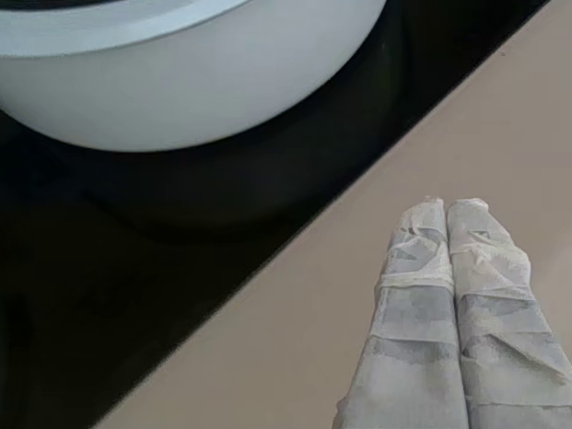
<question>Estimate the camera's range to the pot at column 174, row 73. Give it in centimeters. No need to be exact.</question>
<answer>About 33 centimeters</answer>
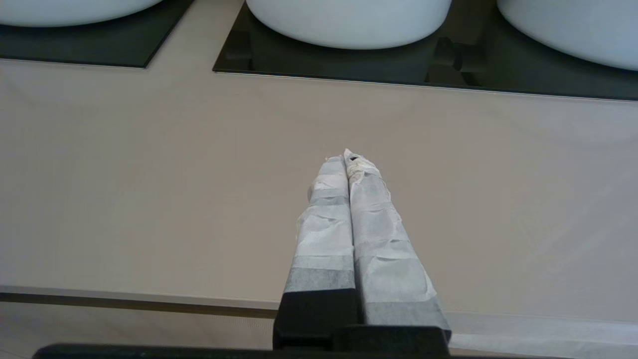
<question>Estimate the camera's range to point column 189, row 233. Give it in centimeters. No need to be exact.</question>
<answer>About 25 centimeters</answer>
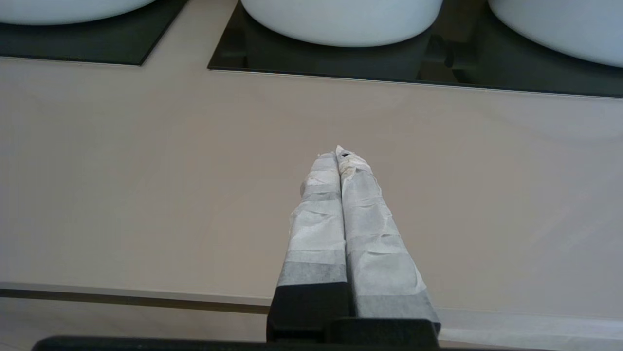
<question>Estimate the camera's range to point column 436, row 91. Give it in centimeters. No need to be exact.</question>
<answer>About 36 centimeters</answer>
